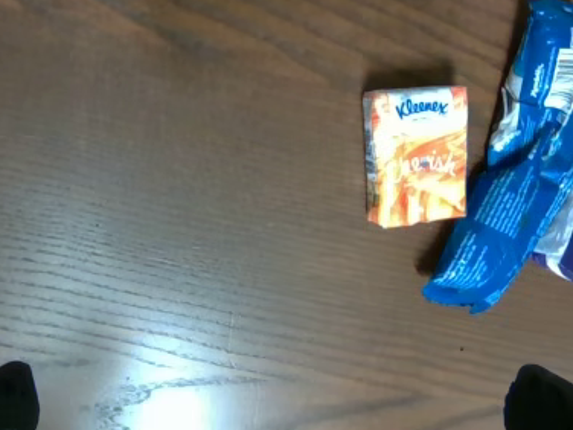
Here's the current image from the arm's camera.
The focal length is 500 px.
[request] The orange pack and the long blue wrapper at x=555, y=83, which one is more close to the robot fingers?
[reply] the orange pack
